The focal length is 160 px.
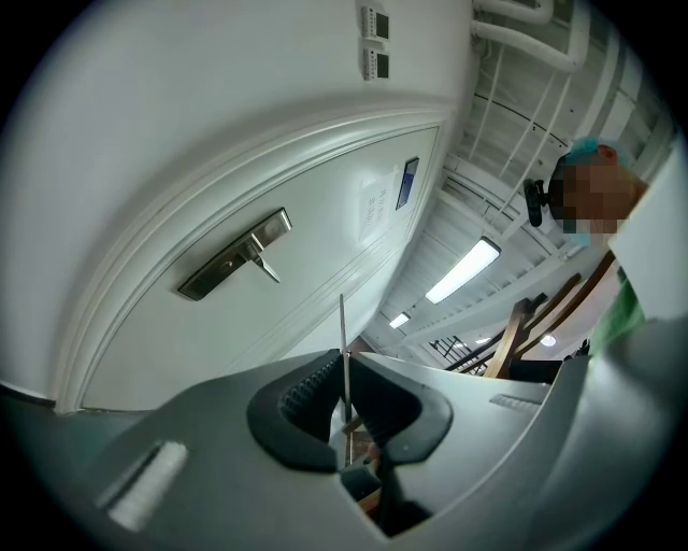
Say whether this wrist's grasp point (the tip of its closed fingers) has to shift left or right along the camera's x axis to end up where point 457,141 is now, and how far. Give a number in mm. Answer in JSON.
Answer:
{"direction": "right", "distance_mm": 801}

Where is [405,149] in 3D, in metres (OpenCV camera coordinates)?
(0.262, -0.506, 0.533)

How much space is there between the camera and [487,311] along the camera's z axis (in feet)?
4.729

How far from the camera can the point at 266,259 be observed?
0.450 m

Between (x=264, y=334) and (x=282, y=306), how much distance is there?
0.194 m

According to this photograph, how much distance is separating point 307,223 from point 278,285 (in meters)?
0.255

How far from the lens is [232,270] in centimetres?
37.1

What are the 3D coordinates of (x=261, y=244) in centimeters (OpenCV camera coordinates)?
(-20.7, -7.6, 39.4)

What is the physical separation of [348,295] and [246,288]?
0.862 m

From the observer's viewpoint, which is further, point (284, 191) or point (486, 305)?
point (486, 305)

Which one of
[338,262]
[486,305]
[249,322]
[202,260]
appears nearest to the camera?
[202,260]

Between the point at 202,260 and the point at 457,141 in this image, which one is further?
the point at 457,141

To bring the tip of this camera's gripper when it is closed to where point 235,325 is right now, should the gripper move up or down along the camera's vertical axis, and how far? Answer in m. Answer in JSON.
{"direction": "down", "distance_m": 0.140}

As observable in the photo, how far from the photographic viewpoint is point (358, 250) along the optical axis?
2.802ft

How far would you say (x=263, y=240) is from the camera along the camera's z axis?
0.391 metres

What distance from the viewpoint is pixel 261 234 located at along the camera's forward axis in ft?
1.228

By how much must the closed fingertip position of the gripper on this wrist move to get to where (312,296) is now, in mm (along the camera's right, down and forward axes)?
(-157, 64, 713)

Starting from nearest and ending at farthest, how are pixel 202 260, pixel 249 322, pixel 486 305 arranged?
pixel 202 260 < pixel 249 322 < pixel 486 305

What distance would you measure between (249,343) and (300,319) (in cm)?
30.9

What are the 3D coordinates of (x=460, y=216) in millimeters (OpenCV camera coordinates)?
(1144, -546, 1294)

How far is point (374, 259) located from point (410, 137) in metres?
0.777

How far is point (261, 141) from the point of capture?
0.221 metres

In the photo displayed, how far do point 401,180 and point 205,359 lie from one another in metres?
1.170

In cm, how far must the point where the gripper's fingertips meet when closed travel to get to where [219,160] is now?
32.6

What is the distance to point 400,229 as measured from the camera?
1112 mm

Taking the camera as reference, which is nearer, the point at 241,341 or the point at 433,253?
the point at 241,341

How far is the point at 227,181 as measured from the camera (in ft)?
0.752
